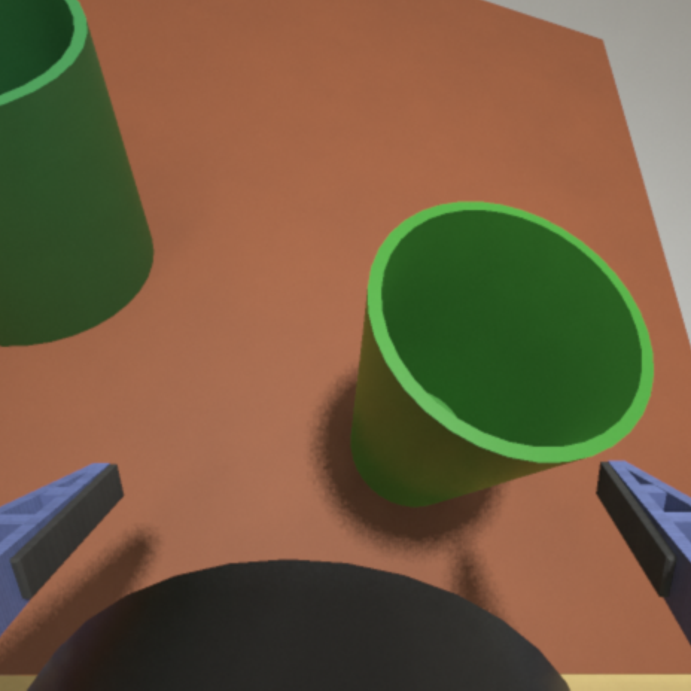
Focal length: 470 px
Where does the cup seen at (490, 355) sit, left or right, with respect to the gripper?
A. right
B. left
A.
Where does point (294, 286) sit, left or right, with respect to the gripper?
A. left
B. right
A.
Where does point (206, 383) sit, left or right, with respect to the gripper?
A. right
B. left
B.
